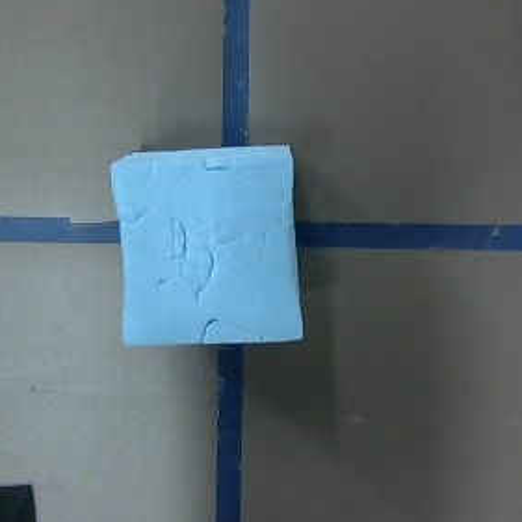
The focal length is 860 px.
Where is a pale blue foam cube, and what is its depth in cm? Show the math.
Location: (210, 275)
Edge pixels: (201, 151), (212, 342)
Span in pixels = √((212 − 201)² + (342 − 151)²) = 191 px
Physical span ≈ 6.2 cm
Distance = focal length × physical span / span in pixels = 860 × 6.2 / 191 = 27.9 cm
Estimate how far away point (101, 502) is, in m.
0.348
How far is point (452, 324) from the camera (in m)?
0.335
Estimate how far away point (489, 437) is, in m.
0.340
